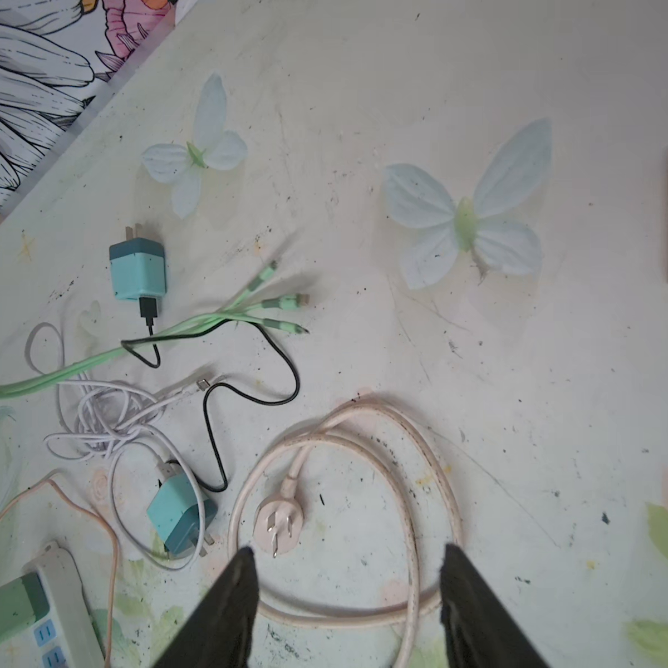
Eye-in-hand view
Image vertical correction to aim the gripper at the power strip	down
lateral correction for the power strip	left
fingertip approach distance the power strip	14.3 centimetres
